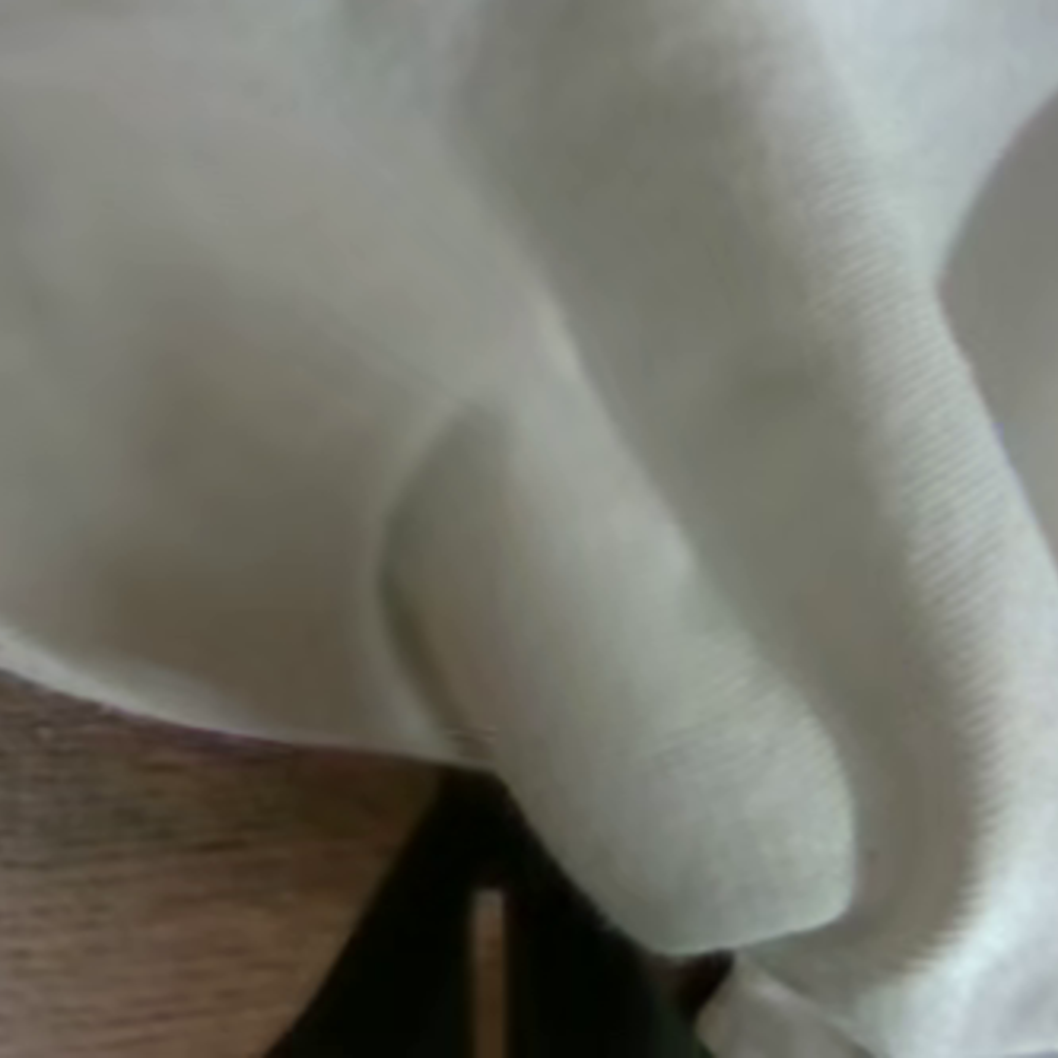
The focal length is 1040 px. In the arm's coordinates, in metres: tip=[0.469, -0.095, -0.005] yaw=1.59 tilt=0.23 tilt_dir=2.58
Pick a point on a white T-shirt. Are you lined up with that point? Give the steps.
White T-shirt: pixel (691, 363)
Going straight down, the gripper lands at: (488, 841)
Gap right in the picture ≈ 0.016 m
Gap up in the picture ≈ 0.046 m
Picture right, in the arm's axes = (cos(yaw), sin(yaw)) = (cos(1.59), sin(1.59)) = (-0.019, 1.000)
Picture up, in the arm's axes = (-sin(yaw), cos(yaw)) = (-1.000, -0.019)
Move = gap right * picture right + gap up * picture up = 0.016 * (-0.019, 1.000) + 0.046 * (-1.000, -0.019) = (-0.046, 0.015) m
Goal = tip + move = (0.469, -0.095) + (-0.046, 0.015) = (0.423, -0.080) m
Distance to move = sqrt((-0.046)^2 + 0.015^2) = 0.048 m
Lined up (within 0.02 m)? 0.048 >= 0.02, so no
